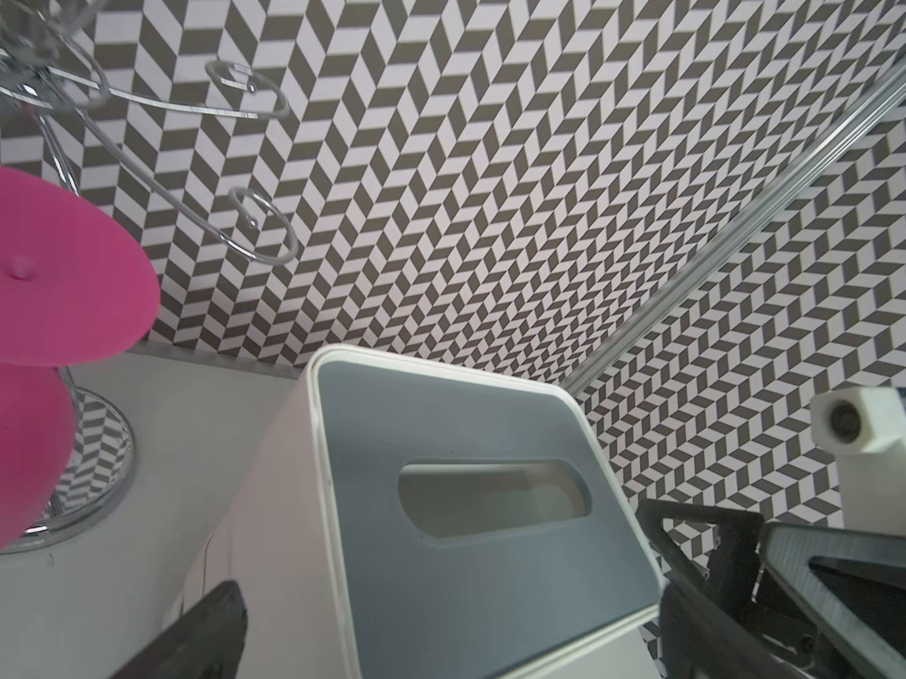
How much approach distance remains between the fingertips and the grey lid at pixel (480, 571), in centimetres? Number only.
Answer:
4.5
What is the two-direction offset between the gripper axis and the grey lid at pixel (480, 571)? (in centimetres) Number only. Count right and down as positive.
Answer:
(2.0, 5.4)
